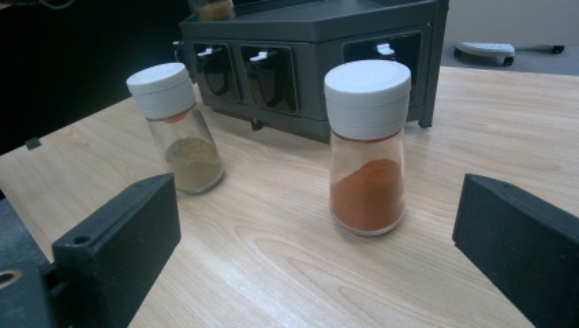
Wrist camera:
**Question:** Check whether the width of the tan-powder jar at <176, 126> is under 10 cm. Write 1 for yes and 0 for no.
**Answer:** 1

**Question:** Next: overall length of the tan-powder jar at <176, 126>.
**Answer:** 14.4 cm.

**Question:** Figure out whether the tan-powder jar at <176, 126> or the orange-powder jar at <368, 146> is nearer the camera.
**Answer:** The orange-powder jar.

